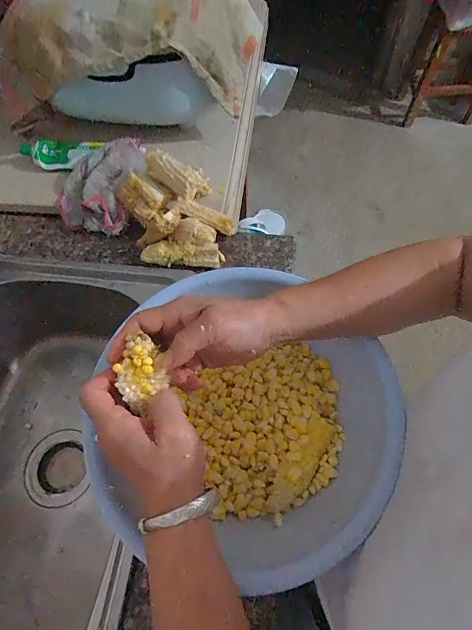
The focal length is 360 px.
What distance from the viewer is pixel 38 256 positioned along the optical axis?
1.727 feet

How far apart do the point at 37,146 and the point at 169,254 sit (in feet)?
1.01

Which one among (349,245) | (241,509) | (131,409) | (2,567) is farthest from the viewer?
(349,245)

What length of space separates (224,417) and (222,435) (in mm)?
18

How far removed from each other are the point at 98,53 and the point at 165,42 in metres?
0.09

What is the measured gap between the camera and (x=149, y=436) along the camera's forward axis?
249 mm

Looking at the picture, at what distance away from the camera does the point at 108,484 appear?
300 millimetres

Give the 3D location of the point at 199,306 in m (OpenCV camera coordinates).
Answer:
(-0.029, -0.007, 0.281)

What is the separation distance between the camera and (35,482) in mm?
556

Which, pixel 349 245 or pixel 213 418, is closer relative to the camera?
pixel 213 418

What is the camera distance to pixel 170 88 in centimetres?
52.1

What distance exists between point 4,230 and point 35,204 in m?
0.06

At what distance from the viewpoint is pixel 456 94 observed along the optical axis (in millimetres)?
1463

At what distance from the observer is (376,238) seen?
4.222ft

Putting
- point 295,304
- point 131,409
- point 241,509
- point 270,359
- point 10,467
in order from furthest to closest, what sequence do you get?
point 10,467, point 270,359, point 241,509, point 295,304, point 131,409

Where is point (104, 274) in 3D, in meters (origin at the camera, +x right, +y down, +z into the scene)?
(-0.186, -0.057, 0.509)

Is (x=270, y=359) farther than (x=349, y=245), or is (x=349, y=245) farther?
(x=349, y=245)

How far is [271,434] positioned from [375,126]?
5.066 ft

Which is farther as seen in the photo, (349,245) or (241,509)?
(349,245)

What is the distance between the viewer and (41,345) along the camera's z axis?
60.5 centimetres

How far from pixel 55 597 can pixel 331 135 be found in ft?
5.28

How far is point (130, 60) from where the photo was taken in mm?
474

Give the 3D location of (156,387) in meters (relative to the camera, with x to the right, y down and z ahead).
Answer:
(-0.063, 0.057, 0.284)
